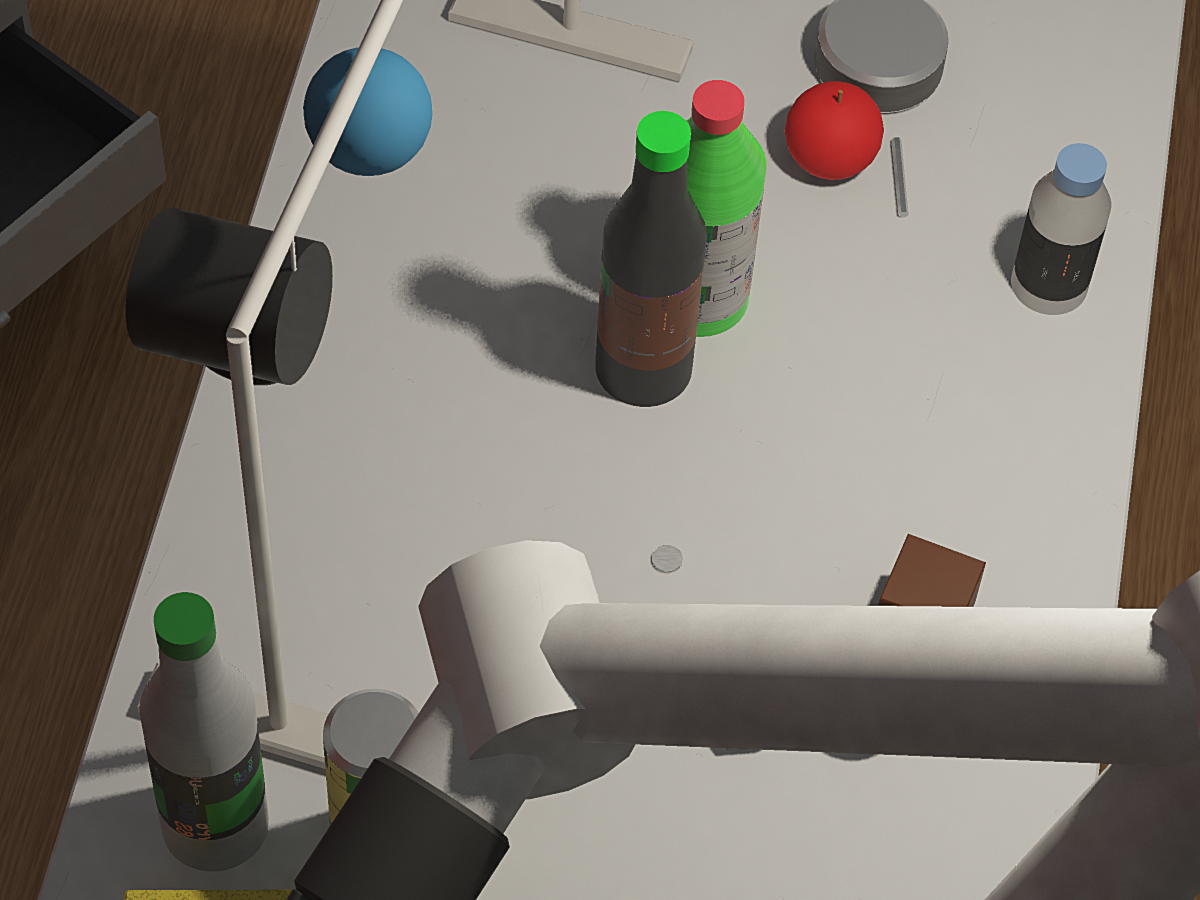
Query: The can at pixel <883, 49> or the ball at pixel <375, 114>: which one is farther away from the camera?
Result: The can.
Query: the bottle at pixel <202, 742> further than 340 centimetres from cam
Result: No.
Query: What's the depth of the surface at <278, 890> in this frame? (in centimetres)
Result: About 170 centimetres.
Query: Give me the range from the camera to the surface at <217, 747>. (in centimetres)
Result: About 162 centimetres.
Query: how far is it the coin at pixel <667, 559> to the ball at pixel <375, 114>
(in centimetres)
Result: About 41 centimetres.
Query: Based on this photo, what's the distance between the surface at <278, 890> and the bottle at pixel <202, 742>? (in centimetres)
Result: About 13 centimetres.
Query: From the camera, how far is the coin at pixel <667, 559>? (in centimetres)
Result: About 185 centimetres.
